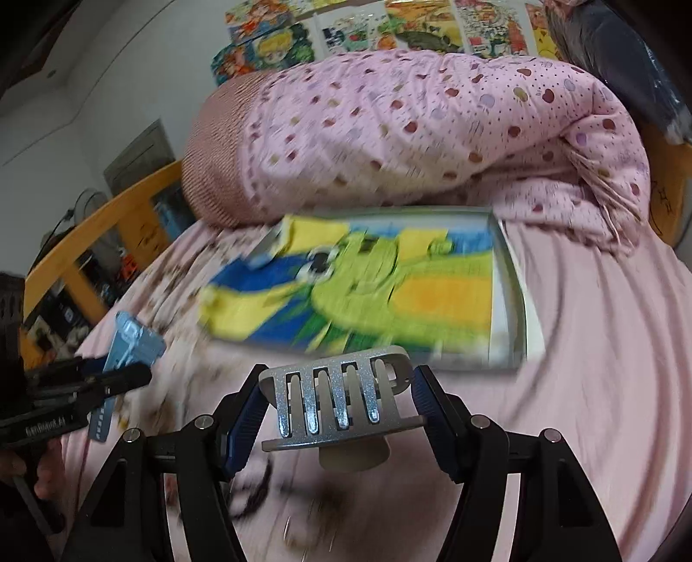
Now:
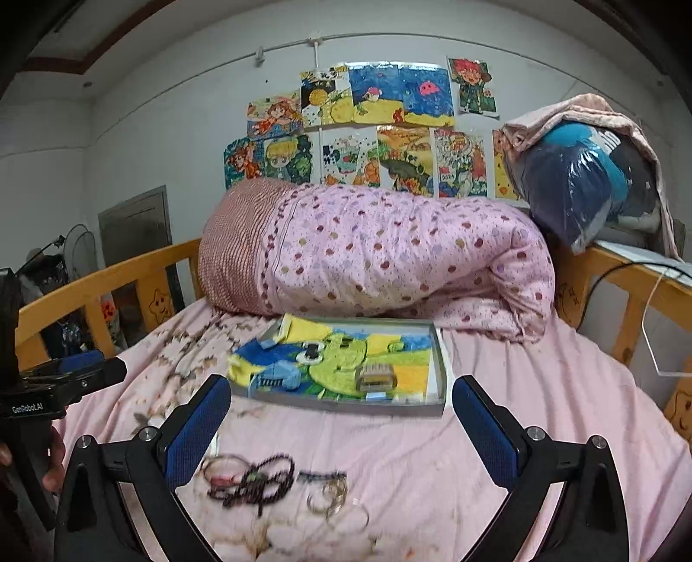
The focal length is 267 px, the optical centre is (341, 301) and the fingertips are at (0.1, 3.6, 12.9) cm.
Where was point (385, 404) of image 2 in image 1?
[424, 354]
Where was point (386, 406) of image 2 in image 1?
[425, 357]
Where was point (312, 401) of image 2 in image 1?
[309, 347]
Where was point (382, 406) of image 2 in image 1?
[418, 356]
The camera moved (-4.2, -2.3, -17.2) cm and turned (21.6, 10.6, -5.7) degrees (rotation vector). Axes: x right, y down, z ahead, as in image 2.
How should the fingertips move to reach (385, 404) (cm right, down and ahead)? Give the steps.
Same point in image 1: (424, 354)
Lens distortion: small
Without the rotation = (424, 354) rotated by (-21.6, -10.6, 5.7) degrees = (369, 475)
Shift in y = 475 - 404 = 71 px
Pixels from centre = 475 - 301 = 174 px
Depth = (focal length × move down - pixels from centre × move ahead) / shift = (267 × (-2.3) - 174 × (-17.2)) / 71 = (-614.1 - (-2992.8)) / 71 = 2378.7 / 71 = 33.5 cm
Right of the camera ≈ 5.9 cm
Down from the camera ≈ 13.9 cm
From the fingertips = (right, down, depth) - fingertips = (5.9, 13.9, 33.5) - (0.1, 3.6, 12.9) = (5.8, 10.3, 20.6) cm
Between the fingers? no
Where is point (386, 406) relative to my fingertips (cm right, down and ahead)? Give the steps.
Same point in image 1: (425, 357)
Lens distortion: small
Without the rotation = (425, 357) rotated by (-21.6, -10.6, 5.7) degrees = (370, 479)
Shift in y = 479 - 406 = 73 px
Pixels from centre = 479 - 301 = 178 px
Depth = (focal length × move down - pixels from centre × move ahead) / shift = (267 × (-2.3) - 178 × (-17.2)) / 73 = (-614.1 - (-3061.6)) / 73 = 2447.5 / 73 = 33.5 cm
Right of the camera ≈ 6.0 cm
Down from the camera ≈ 14.2 cm
From the fingertips = (right, down, depth) - fingertips = (6.0, 14.2, 33.5) - (0.1, 3.6, 12.9) = (5.9, 10.6, 20.6) cm
Between the fingers? no
